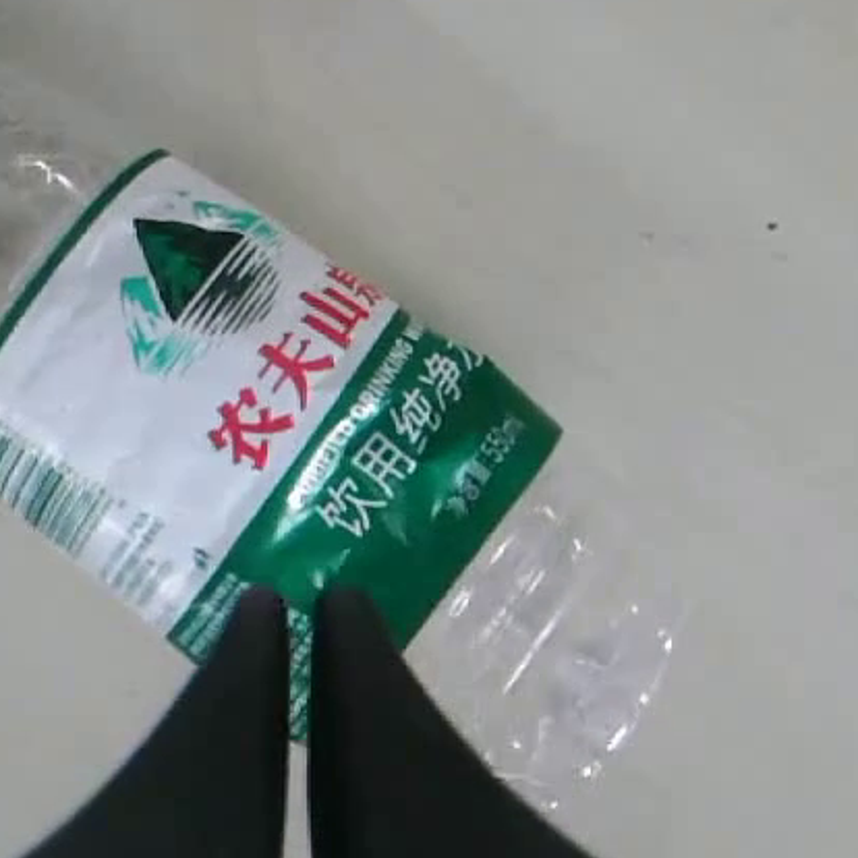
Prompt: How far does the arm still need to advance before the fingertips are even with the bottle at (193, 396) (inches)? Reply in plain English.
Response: The along-axis distance from the fingertips to the bottle at (193, 396) works out to 2.4 inches.

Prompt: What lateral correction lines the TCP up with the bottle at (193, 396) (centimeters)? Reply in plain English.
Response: The sideways correction needed to align the end effector with the bottle at (193, 396) is 1.7 centimeters left.

